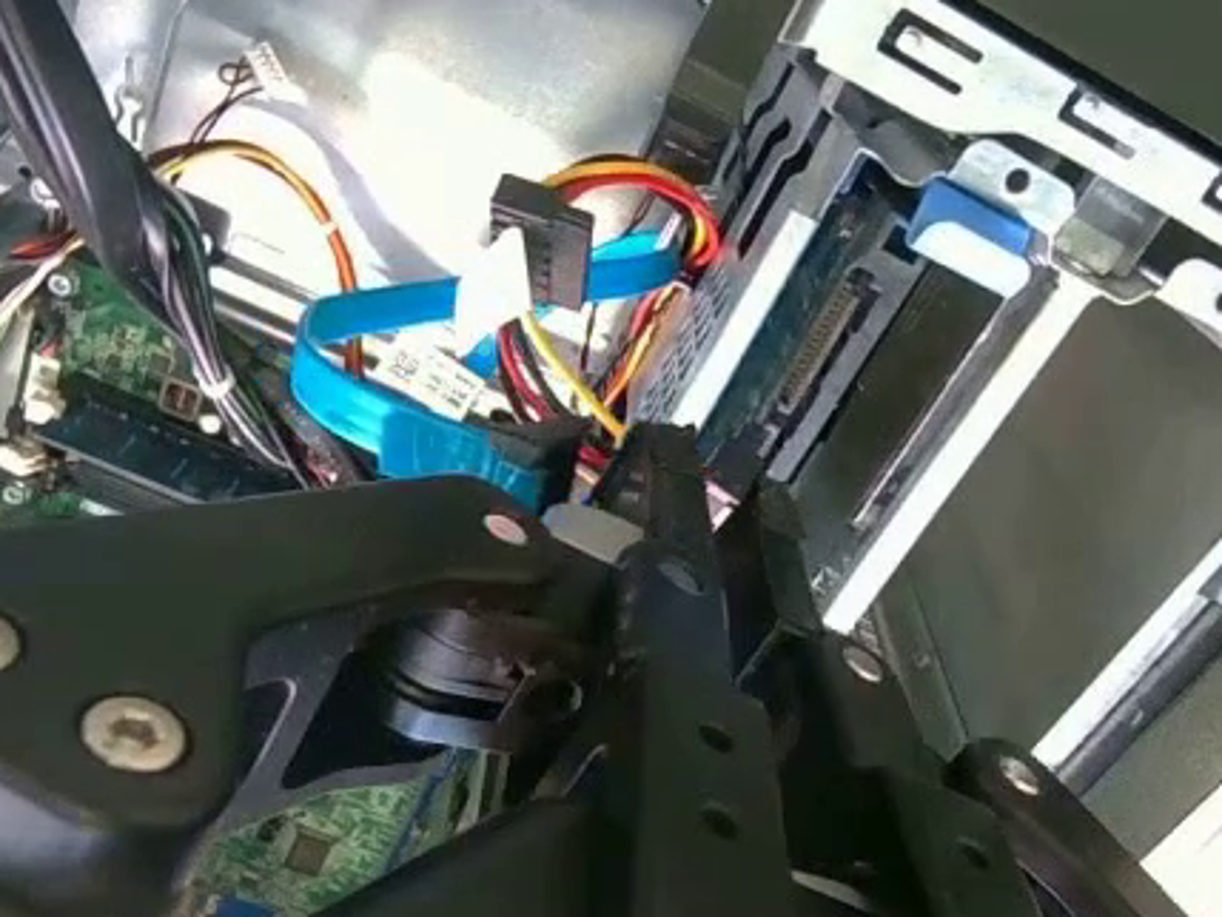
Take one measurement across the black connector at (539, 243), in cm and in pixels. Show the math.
Real size ≈ 1.7 cm
Endpoints: (534, 300), (544, 187)
Apparent size = √((544 − 534)² + (300 − 187)²) = 113 px
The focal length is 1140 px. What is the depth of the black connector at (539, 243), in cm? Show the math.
Depth = focal length × real size / apparent size = 1140 × 1.7 / 113 = 17.2 cm
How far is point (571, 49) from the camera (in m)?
0.29
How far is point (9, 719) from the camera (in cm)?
6.5
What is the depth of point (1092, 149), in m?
0.14
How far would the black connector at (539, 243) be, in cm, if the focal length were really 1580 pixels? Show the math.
Depth = focal length × real size / apparent size = 1580 × 1.7 / 113 = 23.8 cm
